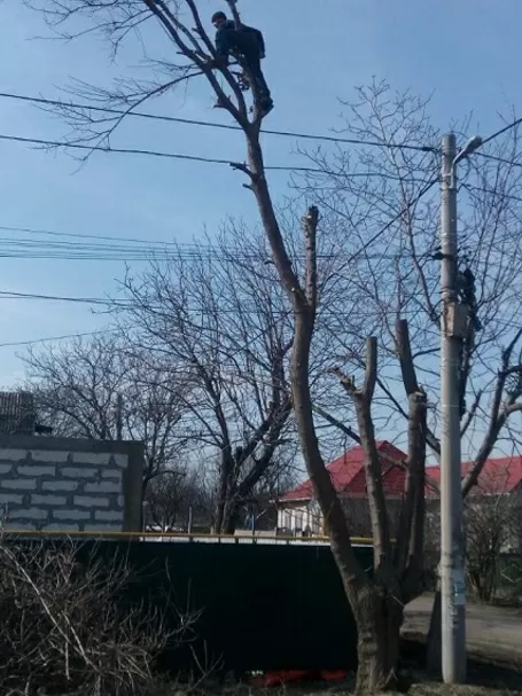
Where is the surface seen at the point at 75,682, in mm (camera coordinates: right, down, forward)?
(-1354, 2442, 8156)

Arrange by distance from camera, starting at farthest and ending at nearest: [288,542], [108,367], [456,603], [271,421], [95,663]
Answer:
[108,367] > [271,421] > [288,542] > [456,603] > [95,663]

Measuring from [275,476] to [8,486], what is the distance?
10876 millimetres

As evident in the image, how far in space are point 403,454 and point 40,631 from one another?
30.0 ft

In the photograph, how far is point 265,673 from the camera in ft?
40.4

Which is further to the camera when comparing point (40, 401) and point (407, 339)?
point (40, 401)

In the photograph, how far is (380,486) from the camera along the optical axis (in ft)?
37.3

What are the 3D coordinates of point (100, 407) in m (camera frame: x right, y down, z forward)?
(-4.53, 1.68, 31.26)

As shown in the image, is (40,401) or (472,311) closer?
(472,311)

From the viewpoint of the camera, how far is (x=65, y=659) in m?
8.09

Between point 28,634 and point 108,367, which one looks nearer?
point 28,634

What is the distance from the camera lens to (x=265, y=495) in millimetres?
26373

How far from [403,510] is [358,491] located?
74.1 feet

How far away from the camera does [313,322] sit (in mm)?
11253

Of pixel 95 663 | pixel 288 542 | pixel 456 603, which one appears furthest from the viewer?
pixel 288 542

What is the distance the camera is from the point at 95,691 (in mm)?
7732

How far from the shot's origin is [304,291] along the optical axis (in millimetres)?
11867

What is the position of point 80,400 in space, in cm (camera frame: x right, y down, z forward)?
(-531, 155, 3264)

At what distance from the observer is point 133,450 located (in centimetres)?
1531

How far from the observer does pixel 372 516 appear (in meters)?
11.5

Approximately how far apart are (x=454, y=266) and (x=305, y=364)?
1888 millimetres

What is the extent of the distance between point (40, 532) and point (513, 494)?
57.1 ft

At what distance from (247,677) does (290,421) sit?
29.7 feet
